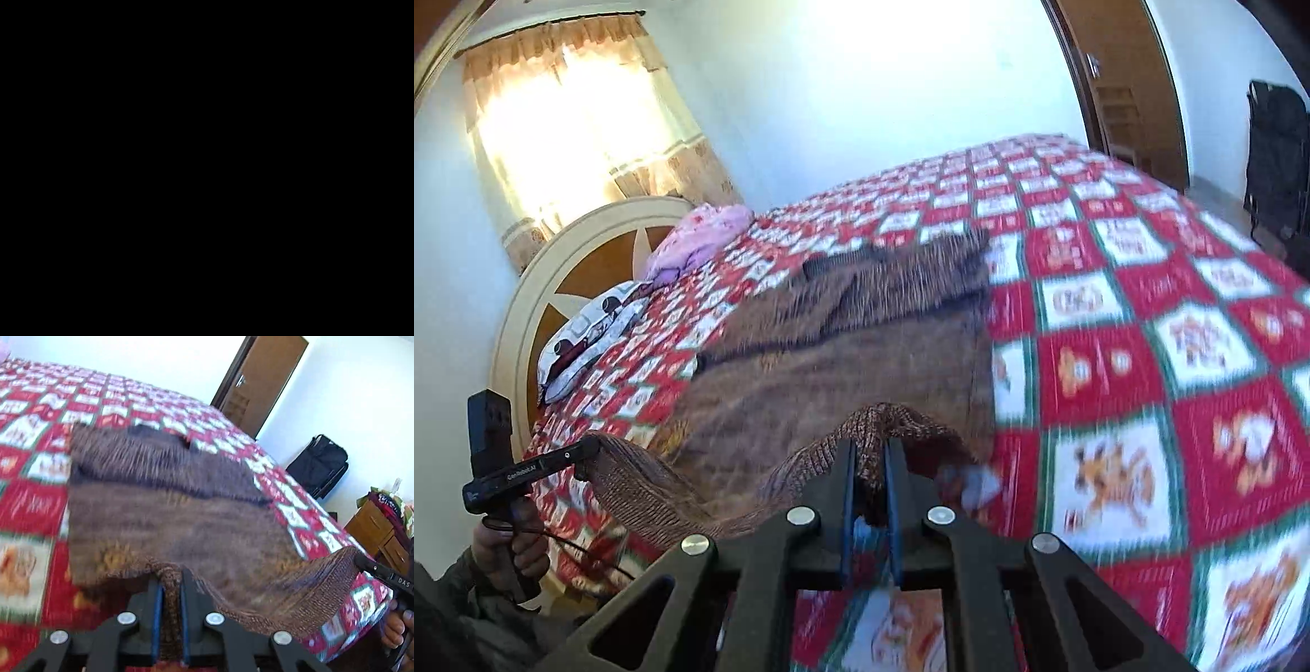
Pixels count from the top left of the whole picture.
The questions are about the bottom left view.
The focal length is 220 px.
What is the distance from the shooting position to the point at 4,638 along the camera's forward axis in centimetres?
8.8

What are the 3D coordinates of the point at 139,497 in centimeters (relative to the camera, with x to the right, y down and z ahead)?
(-9.4, -1.1, 30.0)

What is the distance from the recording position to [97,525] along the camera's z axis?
22.5cm

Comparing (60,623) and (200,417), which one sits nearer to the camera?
(60,623)

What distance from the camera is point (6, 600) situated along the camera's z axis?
0.110 meters

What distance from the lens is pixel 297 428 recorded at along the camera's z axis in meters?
2.530

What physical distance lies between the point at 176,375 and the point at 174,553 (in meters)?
2.458

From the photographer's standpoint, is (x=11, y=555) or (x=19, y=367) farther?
(x=19, y=367)

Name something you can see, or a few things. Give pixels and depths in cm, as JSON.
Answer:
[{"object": "brown knitted sweater", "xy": [177, 505], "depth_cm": 32.4}, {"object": "brown door", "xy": [263, 372], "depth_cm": 233.3}, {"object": "black bag", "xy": [320, 465], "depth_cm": 207.1}]

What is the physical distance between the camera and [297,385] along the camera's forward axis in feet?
8.297

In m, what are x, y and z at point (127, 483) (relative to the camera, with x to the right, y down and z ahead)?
(-0.117, -0.032, 0.310)

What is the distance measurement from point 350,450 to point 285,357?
4.779 ft

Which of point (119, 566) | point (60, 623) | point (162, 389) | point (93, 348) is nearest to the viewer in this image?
point (60, 623)

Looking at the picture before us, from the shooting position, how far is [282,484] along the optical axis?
73.2cm

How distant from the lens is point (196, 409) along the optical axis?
1074 millimetres

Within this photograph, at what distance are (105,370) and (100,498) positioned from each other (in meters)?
2.282

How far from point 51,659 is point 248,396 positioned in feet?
9.421

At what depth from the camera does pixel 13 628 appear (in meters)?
0.100
